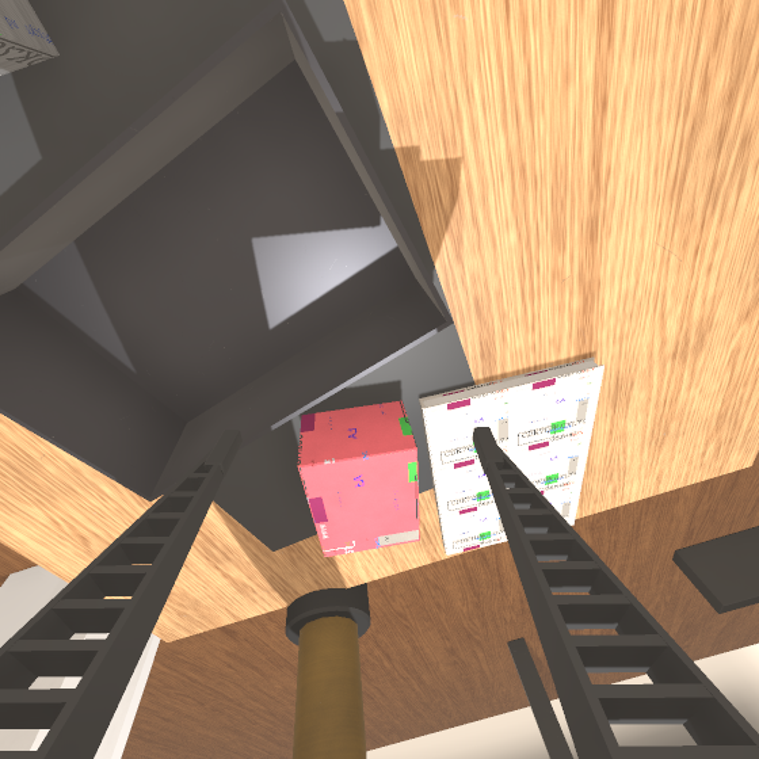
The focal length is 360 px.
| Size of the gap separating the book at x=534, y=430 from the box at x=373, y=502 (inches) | 0.5 |
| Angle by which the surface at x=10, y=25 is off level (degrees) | 90 |
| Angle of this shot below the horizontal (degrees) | 56 |
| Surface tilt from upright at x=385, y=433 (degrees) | 0 |
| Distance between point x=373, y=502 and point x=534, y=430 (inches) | 5.2 |
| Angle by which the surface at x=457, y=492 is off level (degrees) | 0 |
